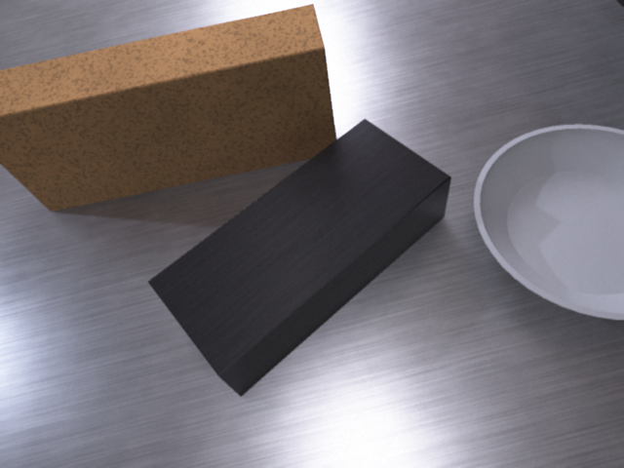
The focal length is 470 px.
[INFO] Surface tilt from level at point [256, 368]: 90°
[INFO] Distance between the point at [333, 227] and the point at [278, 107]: 9.6 centimeters
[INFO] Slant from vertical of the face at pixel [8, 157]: 0°
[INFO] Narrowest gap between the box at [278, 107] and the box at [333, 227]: 2.1 centimeters
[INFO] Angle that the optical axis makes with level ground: 57°
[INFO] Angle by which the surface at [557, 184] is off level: 0°
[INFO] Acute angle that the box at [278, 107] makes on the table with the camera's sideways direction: 8°
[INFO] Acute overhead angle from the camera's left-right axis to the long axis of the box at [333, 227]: 41°
